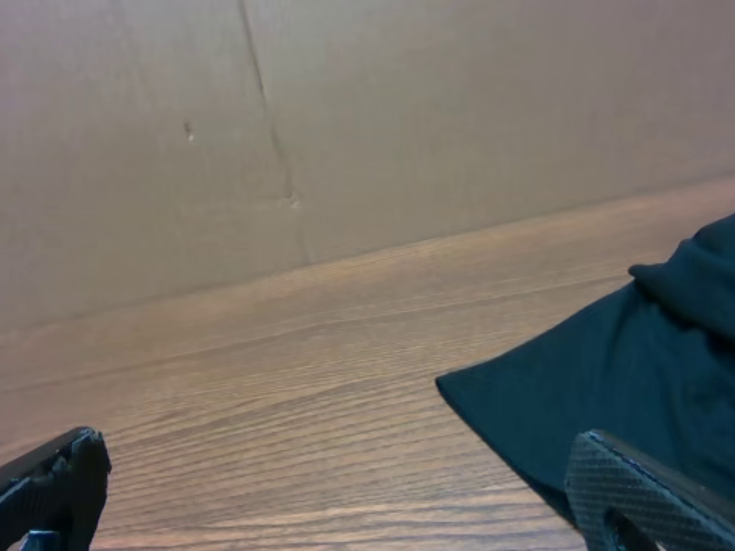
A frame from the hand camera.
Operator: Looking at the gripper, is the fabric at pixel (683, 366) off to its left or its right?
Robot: Right.
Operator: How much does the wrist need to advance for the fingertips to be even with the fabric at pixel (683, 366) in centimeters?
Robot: Approx. 19.2 cm.
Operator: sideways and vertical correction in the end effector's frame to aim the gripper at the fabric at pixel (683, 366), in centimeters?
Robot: Right 22.1 cm and down 11.4 cm.
